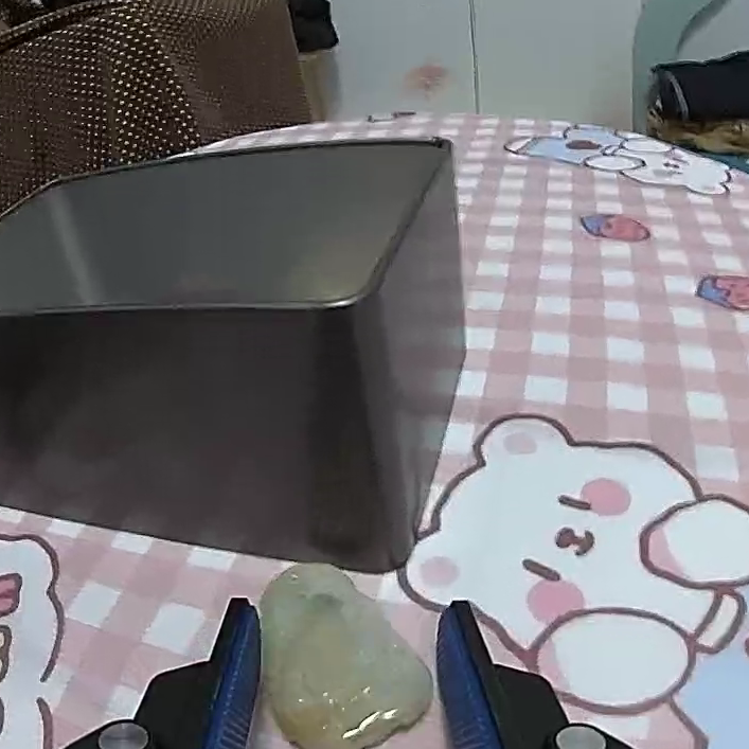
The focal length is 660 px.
**Question:** In this photo, with respect to the pale green pendant, does the grey metal tin seen at (172, 425) appear left or right?
A: right
B: left
**Answer:** B

**Question:** From the camera's point of view, does the brown dotted bag seen at (108, 75) need to move closer or farther to get to the grey metal tin seen at (172, 425)?
A: closer
B: farther
**Answer:** A

**Question:** Relative to the brown dotted bag seen at (108, 75), is the pale green pendant closer to or farther from the camera?
A: closer
B: farther
**Answer:** A

**Question:** Regarding the picture, is the pale green pendant down or up from the brown dotted bag seen at (108, 75)?
A: down
B: up
**Answer:** A

